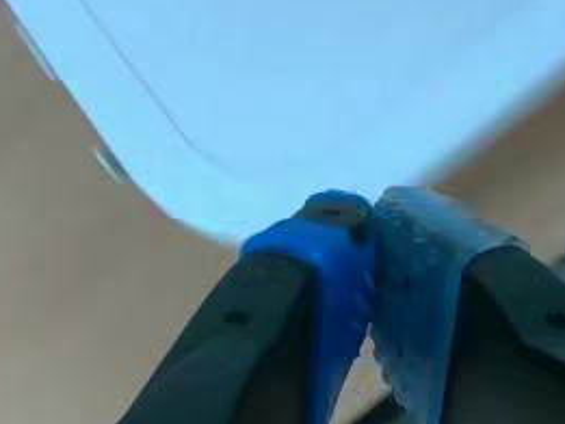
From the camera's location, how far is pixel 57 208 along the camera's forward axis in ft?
1.74

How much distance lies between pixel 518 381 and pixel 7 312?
1.572 ft

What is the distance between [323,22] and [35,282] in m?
0.32

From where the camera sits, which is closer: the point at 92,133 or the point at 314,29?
the point at 314,29

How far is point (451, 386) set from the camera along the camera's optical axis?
0.11m

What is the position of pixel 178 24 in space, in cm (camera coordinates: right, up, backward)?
(-3.4, 6.2, -28.2)

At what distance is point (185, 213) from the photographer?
0.887 ft

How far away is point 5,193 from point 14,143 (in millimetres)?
33

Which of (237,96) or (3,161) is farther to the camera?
(3,161)

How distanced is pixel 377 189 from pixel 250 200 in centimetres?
4.0

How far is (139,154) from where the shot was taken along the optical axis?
27.6cm

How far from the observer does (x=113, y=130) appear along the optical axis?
27.9 cm

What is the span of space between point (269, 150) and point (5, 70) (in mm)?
345

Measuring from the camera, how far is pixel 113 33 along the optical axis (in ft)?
0.94

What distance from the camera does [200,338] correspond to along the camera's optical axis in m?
0.09

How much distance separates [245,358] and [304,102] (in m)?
0.19

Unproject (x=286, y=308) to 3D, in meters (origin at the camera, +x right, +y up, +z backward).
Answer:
(0.001, -0.011, -0.097)

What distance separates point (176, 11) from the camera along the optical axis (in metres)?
0.28

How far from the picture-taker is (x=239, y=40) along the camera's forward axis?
0.28m

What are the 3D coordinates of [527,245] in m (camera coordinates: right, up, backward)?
(0.133, -0.018, -0.462)

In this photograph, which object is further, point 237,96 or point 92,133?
point 92,133
